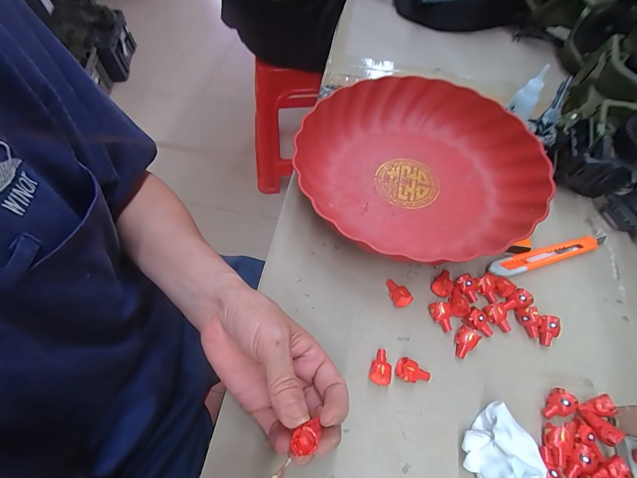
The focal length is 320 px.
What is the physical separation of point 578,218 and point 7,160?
0.483m

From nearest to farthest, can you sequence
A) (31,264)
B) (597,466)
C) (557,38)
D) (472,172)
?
(31,264) → (597,466) → (472,172) → (557,38)

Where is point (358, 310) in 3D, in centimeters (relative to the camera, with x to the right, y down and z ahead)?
(3.6, 6.4, 28.6)

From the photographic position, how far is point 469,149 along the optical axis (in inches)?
14.92

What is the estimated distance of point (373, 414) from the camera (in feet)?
0.798

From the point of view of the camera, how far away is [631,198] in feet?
1.129

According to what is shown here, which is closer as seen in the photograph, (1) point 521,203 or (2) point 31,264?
(2) point 31,264

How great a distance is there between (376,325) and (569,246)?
214 mm

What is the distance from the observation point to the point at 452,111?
379 mm

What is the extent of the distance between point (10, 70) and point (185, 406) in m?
0.349

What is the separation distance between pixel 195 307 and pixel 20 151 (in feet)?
0.472

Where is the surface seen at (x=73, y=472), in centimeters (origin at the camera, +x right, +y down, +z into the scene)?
(-20.0, 19.0, 25.9)

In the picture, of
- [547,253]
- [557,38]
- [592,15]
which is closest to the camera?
[547,253]

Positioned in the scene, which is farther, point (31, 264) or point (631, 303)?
point (631, 303)

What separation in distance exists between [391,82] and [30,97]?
33.5 centimetres

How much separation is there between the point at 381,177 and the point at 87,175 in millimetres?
273

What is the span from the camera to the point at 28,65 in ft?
0.615

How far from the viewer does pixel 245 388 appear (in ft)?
0.726

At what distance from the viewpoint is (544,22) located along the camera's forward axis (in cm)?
48.1

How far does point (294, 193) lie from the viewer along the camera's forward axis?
0.342 metres

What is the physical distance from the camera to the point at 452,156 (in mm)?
377

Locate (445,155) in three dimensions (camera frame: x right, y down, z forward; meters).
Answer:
(0.152, -0.099, 0.379)
